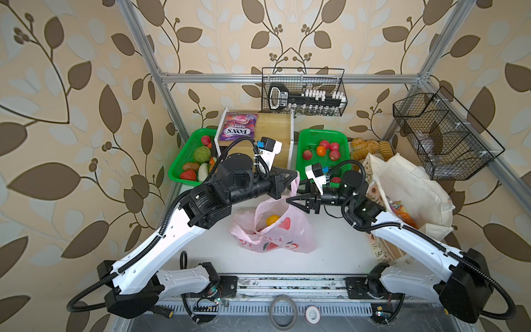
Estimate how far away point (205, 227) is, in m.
0.425
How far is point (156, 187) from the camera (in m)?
0.944
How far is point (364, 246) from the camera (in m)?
0.857
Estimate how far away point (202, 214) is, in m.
0.397
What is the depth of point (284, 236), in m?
0.695
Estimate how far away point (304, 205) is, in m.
0.617
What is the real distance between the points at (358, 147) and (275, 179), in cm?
84.0
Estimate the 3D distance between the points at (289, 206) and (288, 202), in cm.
2.5
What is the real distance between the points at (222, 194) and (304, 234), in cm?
39.7
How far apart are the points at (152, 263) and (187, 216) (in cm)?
10.6
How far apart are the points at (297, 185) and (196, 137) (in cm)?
78.4
